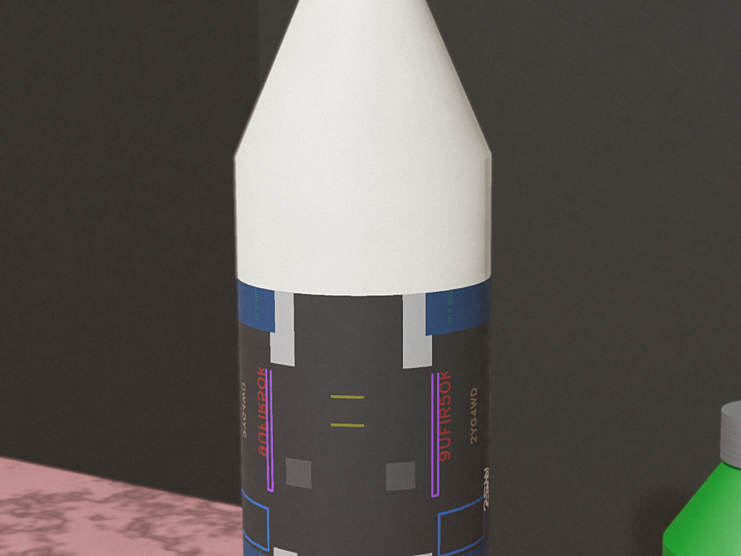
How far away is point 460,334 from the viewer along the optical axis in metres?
0.464

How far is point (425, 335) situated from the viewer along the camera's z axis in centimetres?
45.6

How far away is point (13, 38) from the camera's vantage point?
3268 mm

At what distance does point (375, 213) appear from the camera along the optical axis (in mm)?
447

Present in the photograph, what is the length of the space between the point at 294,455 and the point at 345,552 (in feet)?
0.102

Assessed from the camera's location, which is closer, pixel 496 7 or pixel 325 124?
pixel 325 124

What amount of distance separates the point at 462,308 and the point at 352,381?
3.8cm

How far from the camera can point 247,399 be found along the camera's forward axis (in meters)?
0.478

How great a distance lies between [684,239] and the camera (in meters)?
0.935

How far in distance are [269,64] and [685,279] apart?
32.4 centimetres

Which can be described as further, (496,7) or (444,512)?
(496,7)

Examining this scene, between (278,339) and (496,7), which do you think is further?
(496,7)

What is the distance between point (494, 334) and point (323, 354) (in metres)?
0.568

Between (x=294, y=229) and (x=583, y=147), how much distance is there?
0.536m

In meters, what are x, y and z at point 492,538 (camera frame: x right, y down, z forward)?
(0.078, 0.167, 1.037)

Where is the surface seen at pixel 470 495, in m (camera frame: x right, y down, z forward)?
(0.029, 0.064, 0.476)

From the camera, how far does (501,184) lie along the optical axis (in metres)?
0.998

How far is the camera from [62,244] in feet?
10.831

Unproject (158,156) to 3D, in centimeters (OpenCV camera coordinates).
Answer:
(-41.9, -23.9, 319.4)

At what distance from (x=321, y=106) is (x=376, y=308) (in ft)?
0.191

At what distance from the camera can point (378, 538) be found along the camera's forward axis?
18.17 inches
